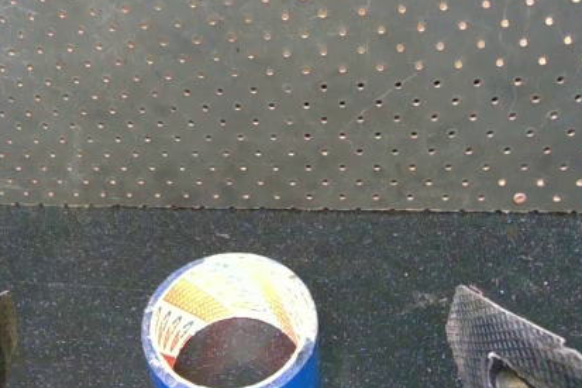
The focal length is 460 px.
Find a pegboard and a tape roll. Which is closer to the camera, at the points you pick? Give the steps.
Pegboard: at (407, 52), depth ≈ 30.7 cm
Tape roll: at (231, 288), depth ≈ 27.4 cm
Comparison: 27.4 < 30.7
Closer: tape roll
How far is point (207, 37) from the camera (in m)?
0.329
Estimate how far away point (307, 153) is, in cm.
35.4
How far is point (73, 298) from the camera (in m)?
0.321
